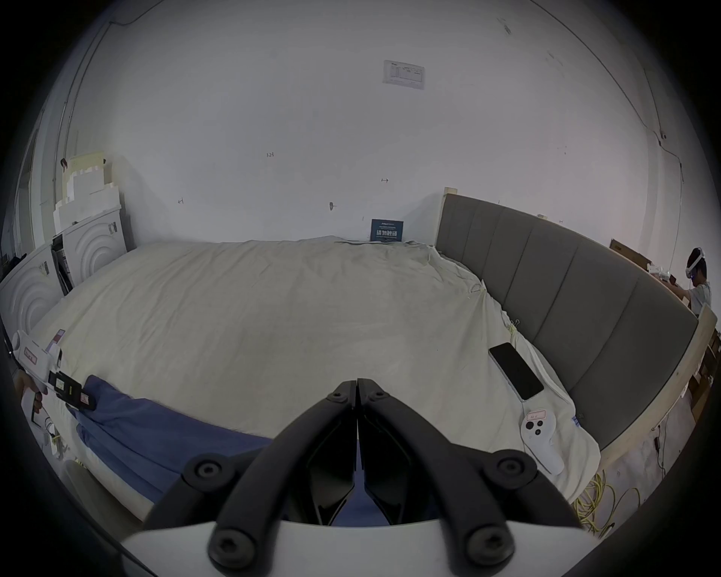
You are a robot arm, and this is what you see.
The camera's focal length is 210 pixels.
Please tell me the depth of the point at (441,429) as seen from the camera. Measure in mm. Leave out the unit. Answer: 274
Please tell me the depth of the point at (211,157) as seen from the camera. Measure in mm. Leave out the unit. Answer: 857
Please tell me the depth of the point at (396,120) as seen from the camera. Measure in mm. Leave out the unit. Answer: 863
Please tell me the depth of the point at (190,231) as seen from the camera. Measure in mm. Leave out the unit. Answer: 1045
Please tell me the depth of the point at (416,133) as seen from the camera. Measure in mm. Leave out the unit. Answer: 902
Please tell me the depth of the point at (447,335) as seen from the camera. Measure in mm. Leave out the unit. Answer: 456
